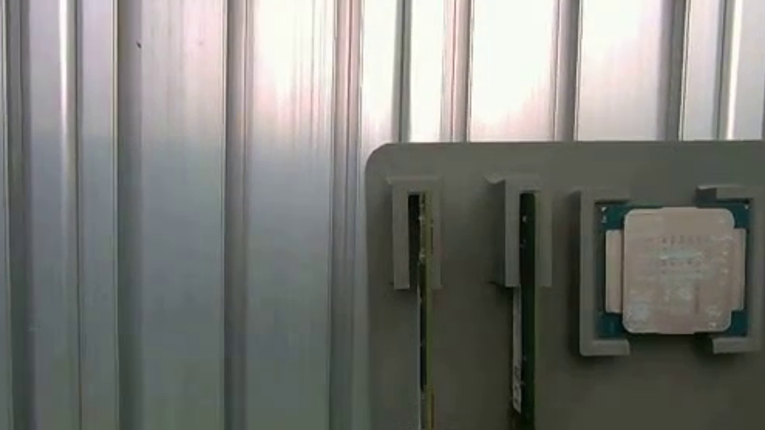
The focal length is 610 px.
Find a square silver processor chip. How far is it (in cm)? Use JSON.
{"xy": [683, 252], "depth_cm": 20.6}
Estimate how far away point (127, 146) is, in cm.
22.2
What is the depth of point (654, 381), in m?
0.222
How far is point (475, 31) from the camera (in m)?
0.221
